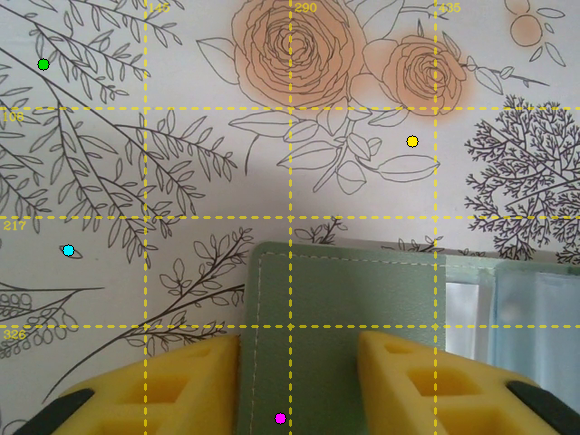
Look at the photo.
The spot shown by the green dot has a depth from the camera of 91 millimetres.
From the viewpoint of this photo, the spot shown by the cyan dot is 89 millimetres away.
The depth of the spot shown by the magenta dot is 92 millimetres.
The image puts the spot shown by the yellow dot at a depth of 108 millimetres.
